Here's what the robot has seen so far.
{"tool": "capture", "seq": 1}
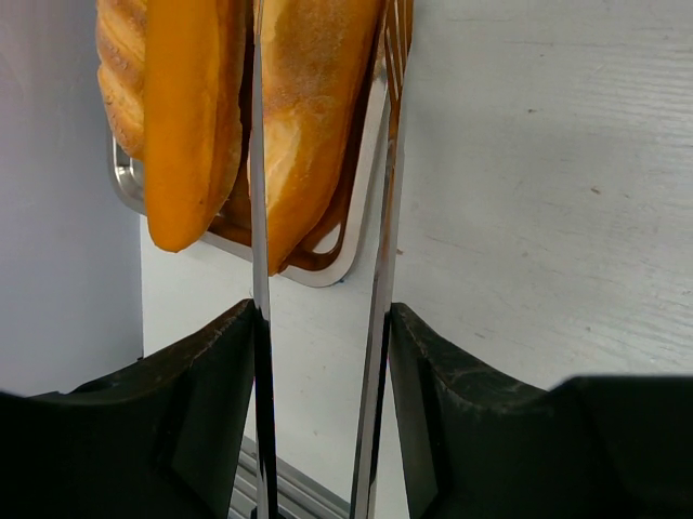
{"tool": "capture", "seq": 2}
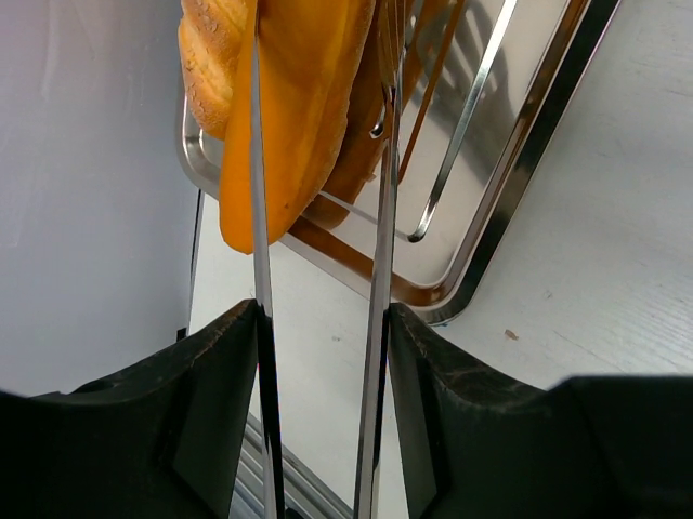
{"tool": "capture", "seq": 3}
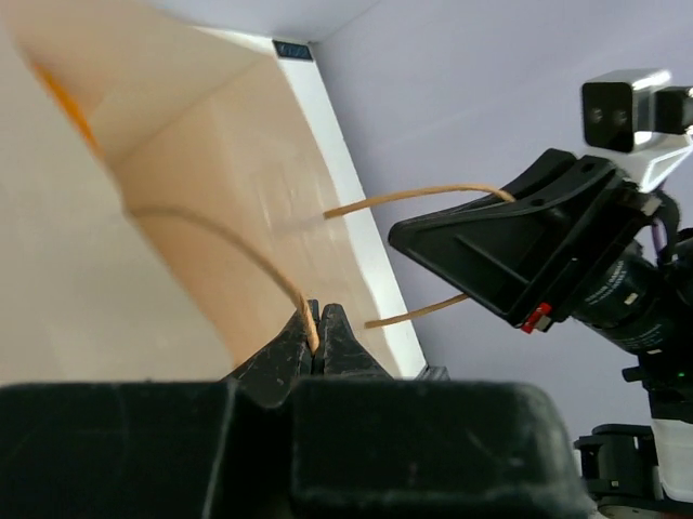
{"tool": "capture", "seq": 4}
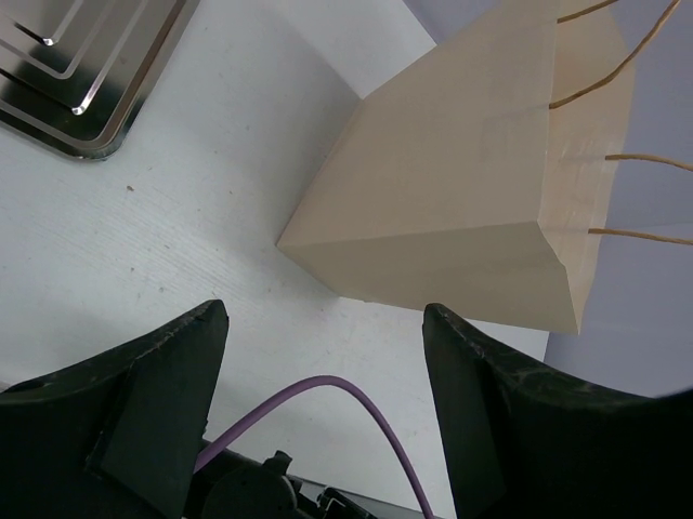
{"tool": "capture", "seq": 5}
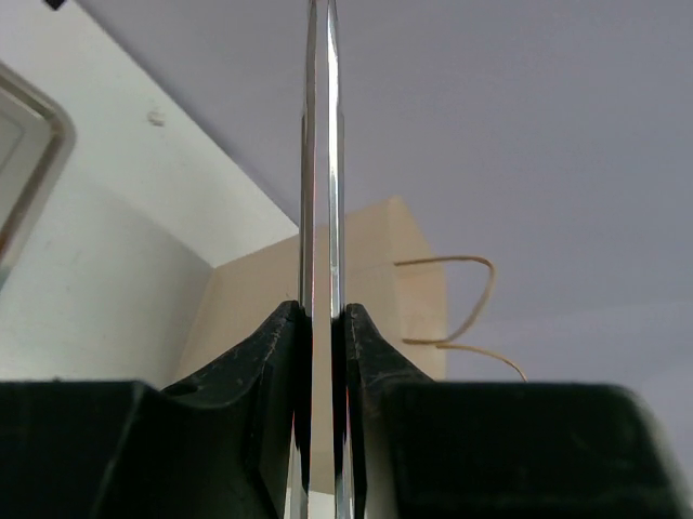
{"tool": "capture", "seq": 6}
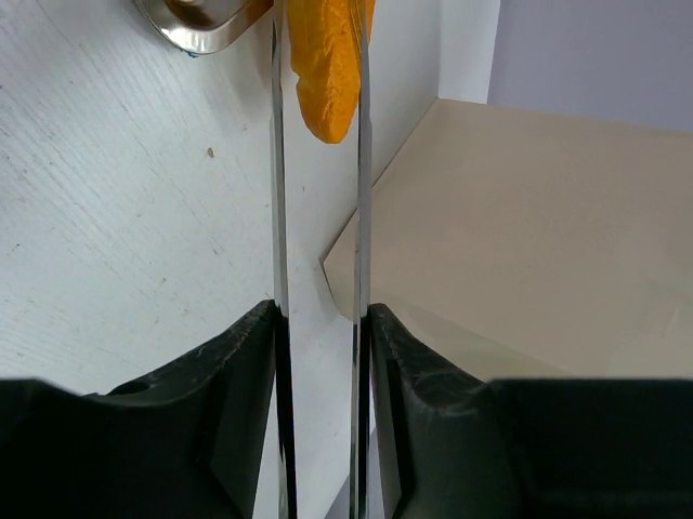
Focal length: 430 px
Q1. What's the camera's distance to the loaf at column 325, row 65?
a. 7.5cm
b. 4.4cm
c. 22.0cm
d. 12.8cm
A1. c. 22.0cm

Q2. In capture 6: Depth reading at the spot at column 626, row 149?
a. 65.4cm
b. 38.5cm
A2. b. 38.5cm

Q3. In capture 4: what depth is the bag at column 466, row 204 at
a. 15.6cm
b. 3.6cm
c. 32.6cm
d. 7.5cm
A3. c. 32.6cm

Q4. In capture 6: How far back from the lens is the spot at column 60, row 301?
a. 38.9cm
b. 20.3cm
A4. b. 20.3cm

